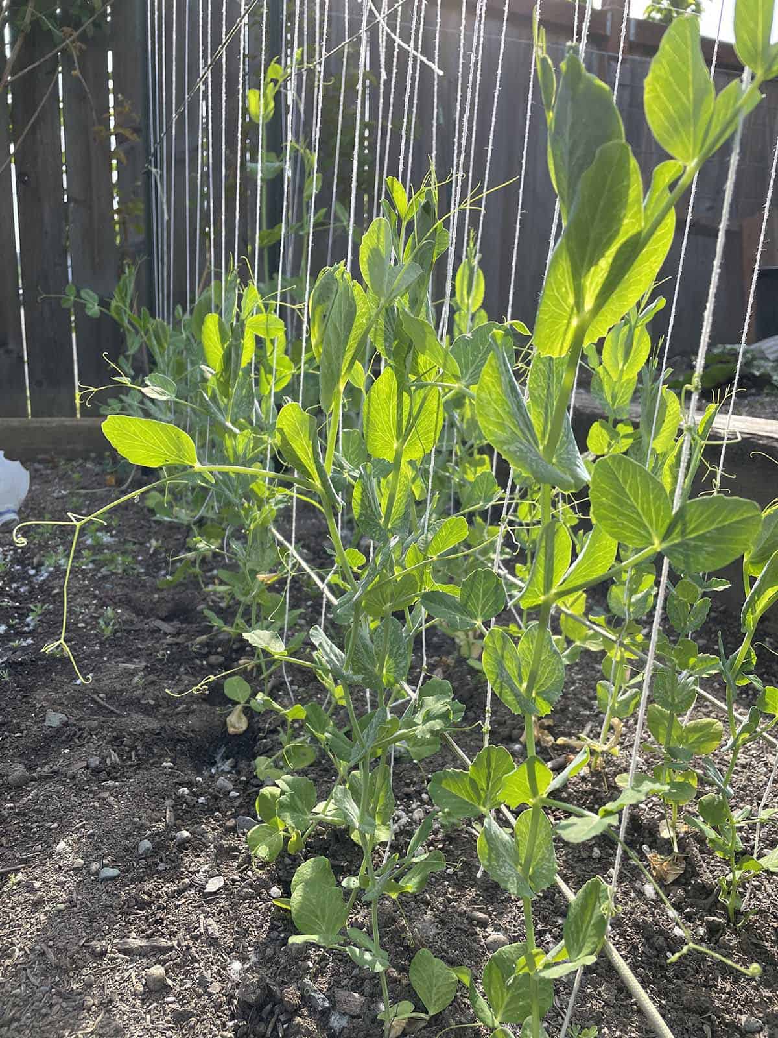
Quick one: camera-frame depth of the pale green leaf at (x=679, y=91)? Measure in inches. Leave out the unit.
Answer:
15.5
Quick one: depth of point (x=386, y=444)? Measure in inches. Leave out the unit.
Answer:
23.0
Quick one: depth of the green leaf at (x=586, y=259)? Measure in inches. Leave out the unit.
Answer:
16.0
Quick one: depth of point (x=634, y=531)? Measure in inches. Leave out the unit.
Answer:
17.4
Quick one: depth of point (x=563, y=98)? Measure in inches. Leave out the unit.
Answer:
15.6
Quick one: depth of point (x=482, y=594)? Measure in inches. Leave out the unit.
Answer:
21.3
